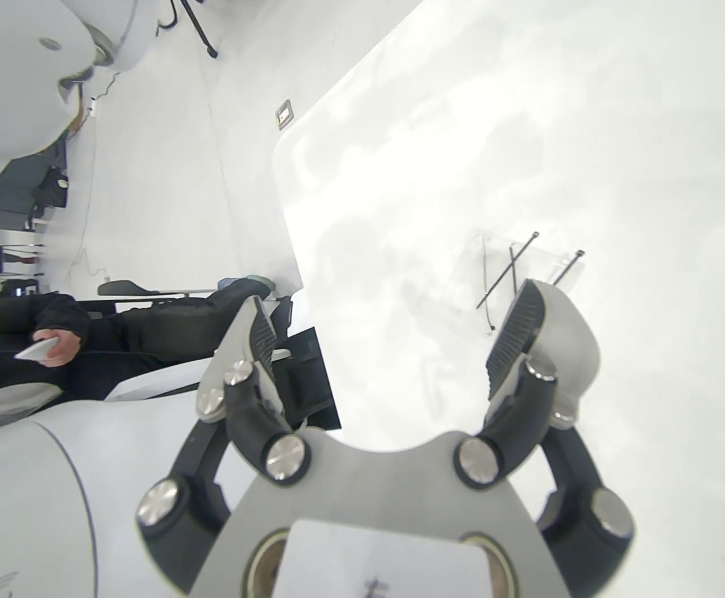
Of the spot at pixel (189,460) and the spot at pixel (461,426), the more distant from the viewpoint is the spot at pixel (461,426).
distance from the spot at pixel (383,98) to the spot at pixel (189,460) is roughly 15.1 inches
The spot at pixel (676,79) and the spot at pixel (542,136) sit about 3.7 inches from each other.
